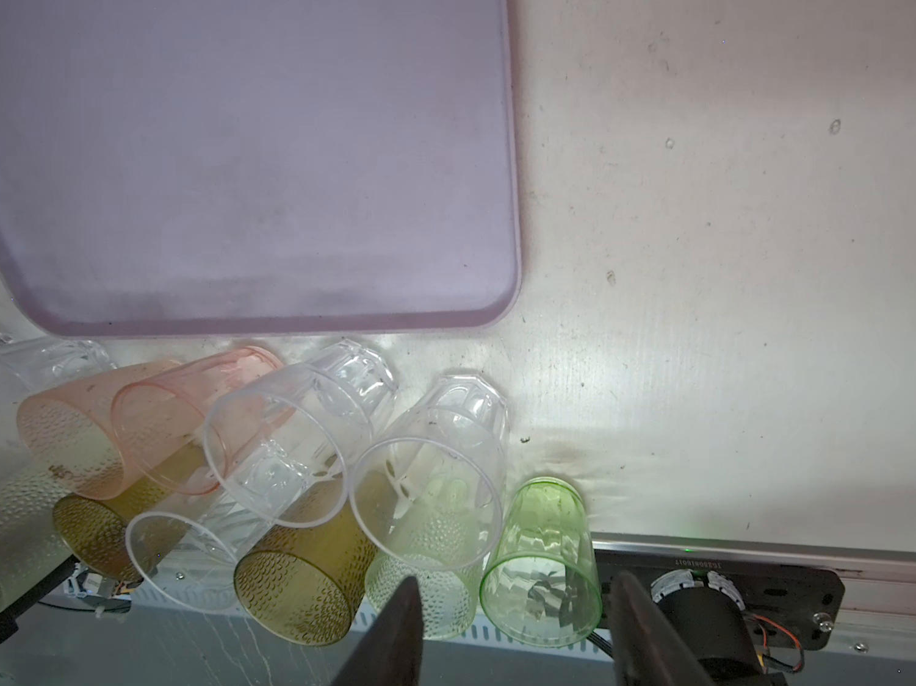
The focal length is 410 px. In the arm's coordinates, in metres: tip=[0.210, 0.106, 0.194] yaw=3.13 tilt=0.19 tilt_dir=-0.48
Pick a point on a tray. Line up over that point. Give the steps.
Tray: pixel (218, 166)
Spot straight below the gripper: (554, 335)
Offset right in the image ≈ -0.208 m
Offset up in the image ≈ 0.095 m
Image right, in the arm's axes = (cos(yaw), sin(yaw)) = (cos(3.13), sin(3.13)) = (-1.000, 0.012)
Image up, in the arm's axes = (-sin(yaw), cos(yaw)) = (-0.012, -1.000)
Move = offset right · image right + offset up · image up = -0.208 · (-1.000, 0.012) + 0.095 · (-0.012, -1.000) = (0.207, -0.097) m
Target = tip + move = (0.210, 0.106) + (0.207, -0.097) = (0.417, 0.009) m
Length of the move = √(0.207² + (-0.097)²) = 0.229 m
Lined up to begin with (within 0.02 m)? 0.229 ≥ 0.02, so no
